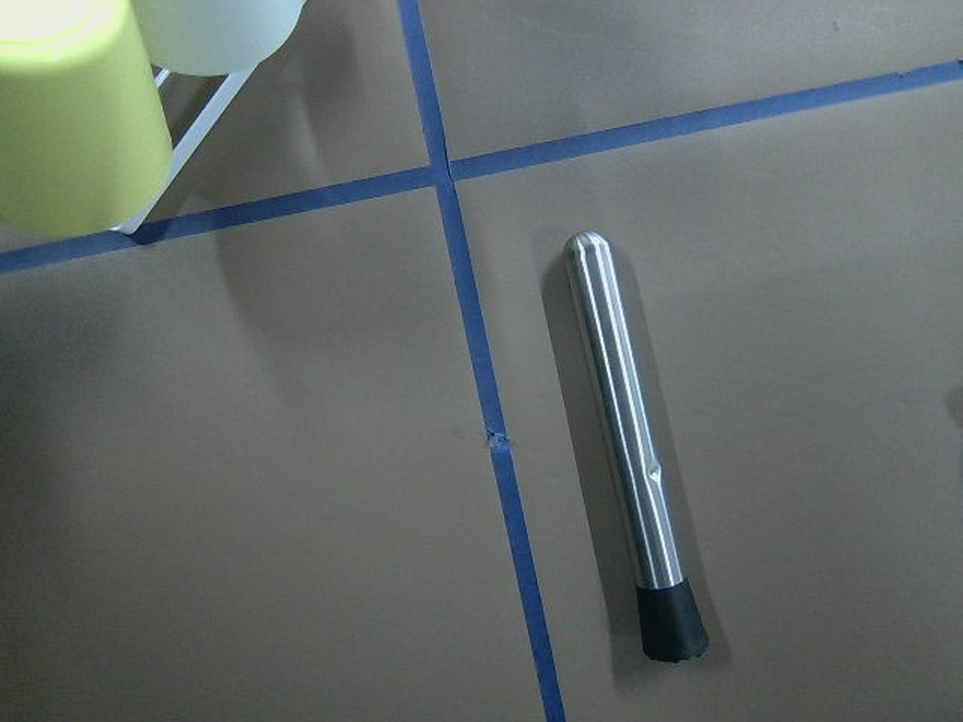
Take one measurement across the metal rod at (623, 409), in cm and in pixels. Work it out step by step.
Actual size ≈ 17.2 cm
Edges: (582, 233), (665, 587)
Size in the image = √((665 - 582)² + (587 - 233)²) = 364 px
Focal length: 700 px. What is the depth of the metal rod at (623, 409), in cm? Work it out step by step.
Distance = focal length · actual size / size in the image = 700 · 17.2 / 364 = 33.1 cm
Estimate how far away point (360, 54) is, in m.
0.34
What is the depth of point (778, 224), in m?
0.35
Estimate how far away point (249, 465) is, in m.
0.34
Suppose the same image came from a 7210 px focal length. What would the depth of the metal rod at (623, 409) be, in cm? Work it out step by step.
Distance = focal length · actual size / size in the image = 7210 · 17.2 / 364 = 340.7 cm
